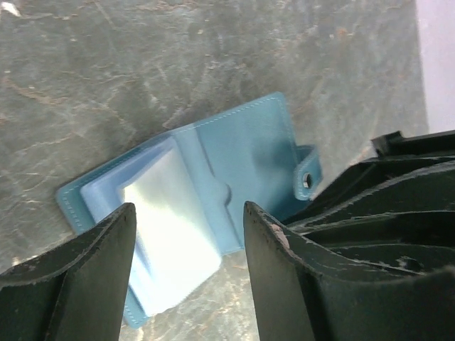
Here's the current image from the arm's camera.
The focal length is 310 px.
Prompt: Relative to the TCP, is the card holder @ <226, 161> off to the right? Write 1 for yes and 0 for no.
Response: 1

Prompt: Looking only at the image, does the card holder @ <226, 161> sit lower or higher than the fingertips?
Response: higher

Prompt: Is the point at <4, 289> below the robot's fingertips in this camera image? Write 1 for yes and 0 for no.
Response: 1

